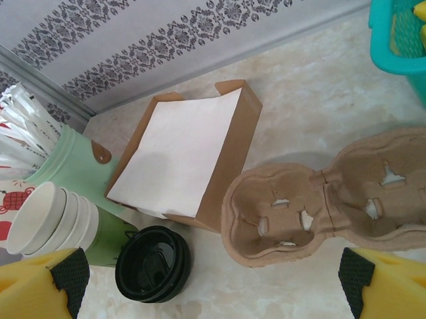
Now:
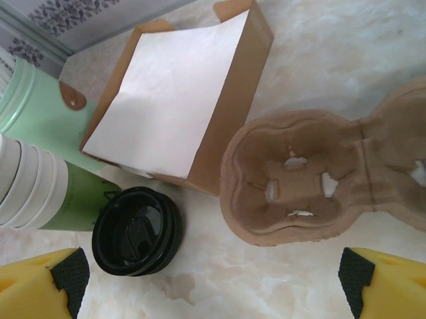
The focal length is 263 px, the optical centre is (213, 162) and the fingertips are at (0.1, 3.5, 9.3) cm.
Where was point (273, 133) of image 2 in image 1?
[261, 181]
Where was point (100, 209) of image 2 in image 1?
[121, 246]
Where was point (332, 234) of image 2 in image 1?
[305, 254]
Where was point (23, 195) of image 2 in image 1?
[66, 231]
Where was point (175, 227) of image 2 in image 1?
[185, 260]
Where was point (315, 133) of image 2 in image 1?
[292, 180]
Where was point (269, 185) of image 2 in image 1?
[260, 222]
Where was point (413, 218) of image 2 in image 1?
[359, 240]
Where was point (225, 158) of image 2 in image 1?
[225, 200]
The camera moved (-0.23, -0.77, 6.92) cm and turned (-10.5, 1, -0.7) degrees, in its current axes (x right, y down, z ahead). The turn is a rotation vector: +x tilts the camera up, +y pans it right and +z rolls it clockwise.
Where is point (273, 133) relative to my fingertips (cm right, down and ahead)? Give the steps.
In image 1: (261, 181)
Lens distortion: small
With the camera's turn undone = (261, 181) rotated by (10.5, -1, 0.7) degrees = (256, 133)
Parallax in x = 256 − 273 = -17 px
Pixels from centre = 256 − 213 = 43 px
Depth = (focal length × move right − pixels from centre × move ahead) / parallax = (263 × (-0.23) − 43 × 6.92) / (-17) = (-60.49 − 297.56) / (-17) = -358.05 / (-17) = 21.1 cm
Right of the camera = (x − centre x) × depth / focal length = (273 − 213) × 21.1 / 263 = 4.8 cm
Down from the camera = (y − centre y) × depth / focal length = (133 − 162) × 21.1 / 263 = -2.3 cm
From the fingertips = (right, down, depth) − fingertips = (4.8, -2.3, 21.1) − (0.1, 3.5, 9.3) = (4.7, -5.8, 11.8) cm
Would closing now pinch that exact spot? no
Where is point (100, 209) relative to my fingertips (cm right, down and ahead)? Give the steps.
In image 1: (121, 246)
Lens distortion: small
With the camera's turn undone = (121, 246) rotated by (10.5, -1, 0.7) degrees = (119, 195)
Parallax in x = 119 − 100 = 19 px
Pixels from centre = 119 − 213 = -94 px
Depth = (focal length × move right − pixels from centre × move ahead) / parallax = (263 × (-0.23) − (-94) × 6.92) / 19 = (-60.49 − (-650.48)) / 19 = 589.99 / 19 = 31.1 cm
Right of the camera ≈ -13.5 cm
Down from the camera ≈ 5.7 cm
From the fingertips = (right, down, depth) − fingertips = (-13.5, 5.7, 31.1) − (0.1, 3.5, 9.3) = (-13.6, 2.2, 21.8) cm
Would closing now pinch that exact spot? no
